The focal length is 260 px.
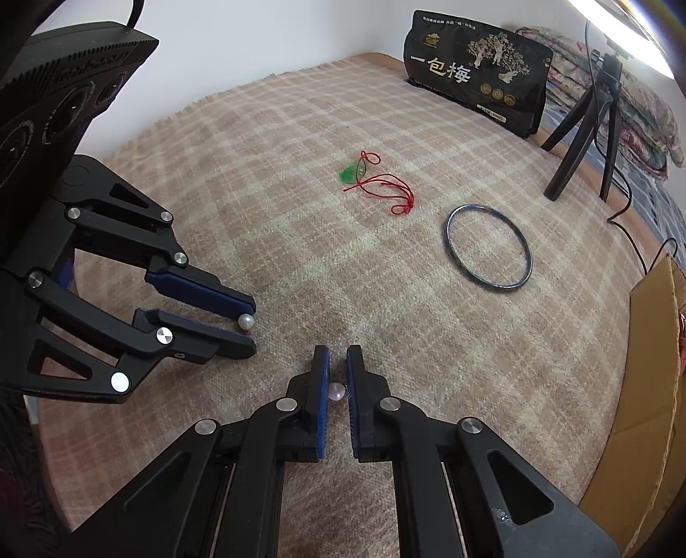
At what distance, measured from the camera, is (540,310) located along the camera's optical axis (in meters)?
0.129

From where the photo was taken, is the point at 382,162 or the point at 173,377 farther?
the point at 382,162

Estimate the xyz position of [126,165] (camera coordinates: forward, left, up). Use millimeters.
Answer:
(253, 297, 169)

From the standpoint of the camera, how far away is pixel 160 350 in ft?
0.271

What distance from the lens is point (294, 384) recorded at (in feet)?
0.314

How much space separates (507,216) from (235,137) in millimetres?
275

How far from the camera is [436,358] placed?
0.121 m

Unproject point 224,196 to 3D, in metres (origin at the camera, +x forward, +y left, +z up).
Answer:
(0.188, 0.090, 0.070)

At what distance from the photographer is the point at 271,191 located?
188 mm

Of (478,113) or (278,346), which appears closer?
(278,346)

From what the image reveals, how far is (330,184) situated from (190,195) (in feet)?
0.400

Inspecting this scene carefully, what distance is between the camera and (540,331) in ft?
0.400

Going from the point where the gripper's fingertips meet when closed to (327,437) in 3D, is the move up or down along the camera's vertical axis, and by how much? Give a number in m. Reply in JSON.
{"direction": "down", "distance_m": 0.031}

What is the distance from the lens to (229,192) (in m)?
0.190

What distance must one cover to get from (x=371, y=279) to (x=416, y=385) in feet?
0.203

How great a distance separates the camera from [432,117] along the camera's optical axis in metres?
0.258

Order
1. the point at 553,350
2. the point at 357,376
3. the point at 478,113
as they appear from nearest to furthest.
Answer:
the point at 357,376 < the point at 553,350 < the point at 478,113

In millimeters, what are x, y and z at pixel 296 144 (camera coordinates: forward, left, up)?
(223, 39, 134)

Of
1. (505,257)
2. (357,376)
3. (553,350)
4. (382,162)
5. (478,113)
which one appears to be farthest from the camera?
(478,113)

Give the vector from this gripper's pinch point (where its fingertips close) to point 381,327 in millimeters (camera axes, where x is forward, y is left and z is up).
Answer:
(1, -21, 15)

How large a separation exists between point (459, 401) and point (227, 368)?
11.6 centimetres

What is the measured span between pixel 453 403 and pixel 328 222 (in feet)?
0.425

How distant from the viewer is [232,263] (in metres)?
0.154

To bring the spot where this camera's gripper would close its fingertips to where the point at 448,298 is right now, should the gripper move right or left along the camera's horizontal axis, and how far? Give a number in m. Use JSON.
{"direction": "right", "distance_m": 0.060}

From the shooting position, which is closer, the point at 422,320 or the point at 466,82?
the point at 422,320

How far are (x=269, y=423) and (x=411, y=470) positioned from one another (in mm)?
43

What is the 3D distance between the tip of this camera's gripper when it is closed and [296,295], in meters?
0.041
